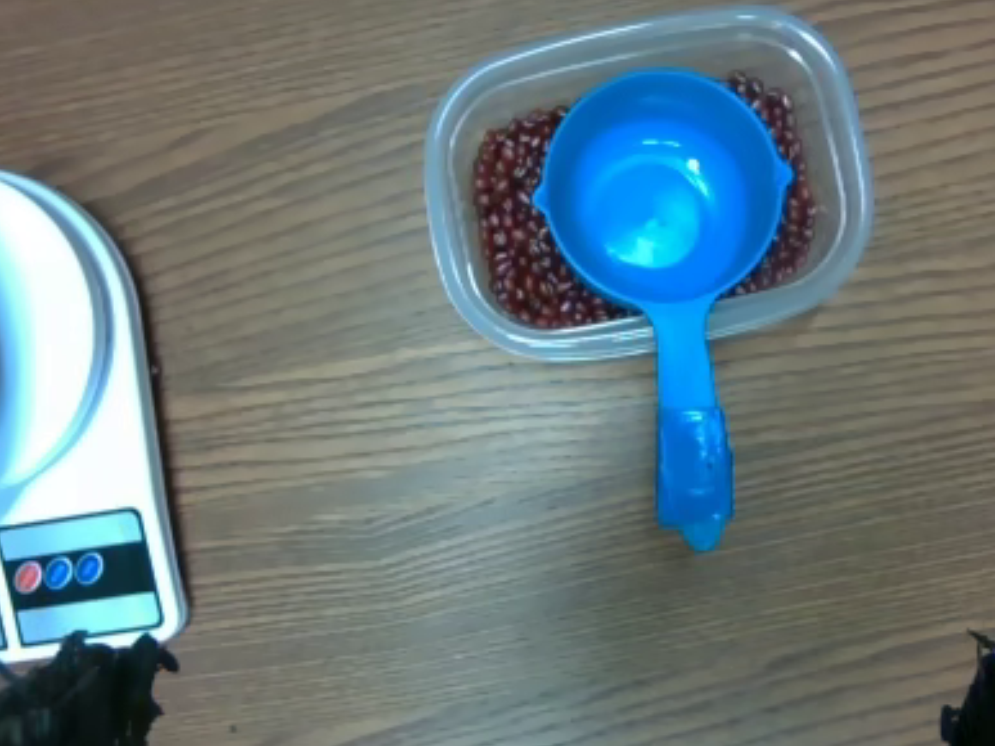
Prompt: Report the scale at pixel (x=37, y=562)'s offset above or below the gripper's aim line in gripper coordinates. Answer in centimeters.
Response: Down by 14.9 cm

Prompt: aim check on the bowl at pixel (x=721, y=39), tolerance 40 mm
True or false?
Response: False

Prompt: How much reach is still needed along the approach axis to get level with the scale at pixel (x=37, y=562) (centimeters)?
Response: Around 22.8 cm

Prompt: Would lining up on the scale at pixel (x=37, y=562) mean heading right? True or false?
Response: False

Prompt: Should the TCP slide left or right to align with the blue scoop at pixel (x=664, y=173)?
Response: Right

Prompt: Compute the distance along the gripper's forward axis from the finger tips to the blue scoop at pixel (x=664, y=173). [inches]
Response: Around 10.8 in

